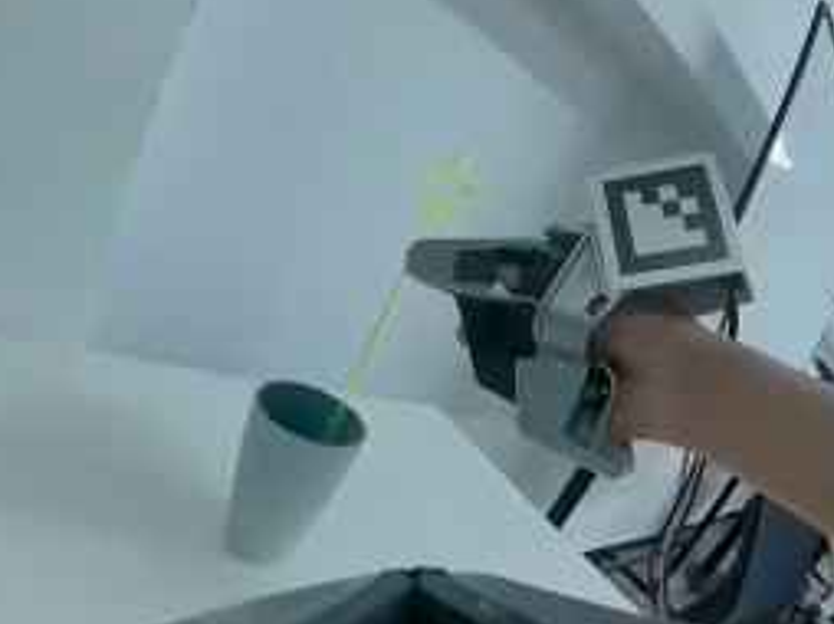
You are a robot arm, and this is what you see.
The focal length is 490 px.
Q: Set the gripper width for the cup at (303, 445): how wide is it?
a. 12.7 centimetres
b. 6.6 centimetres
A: b.
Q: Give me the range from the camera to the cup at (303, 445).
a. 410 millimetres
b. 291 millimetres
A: b.
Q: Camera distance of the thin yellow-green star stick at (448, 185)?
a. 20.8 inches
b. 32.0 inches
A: b.
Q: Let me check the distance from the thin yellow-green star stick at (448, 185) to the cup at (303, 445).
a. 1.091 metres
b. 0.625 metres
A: b.
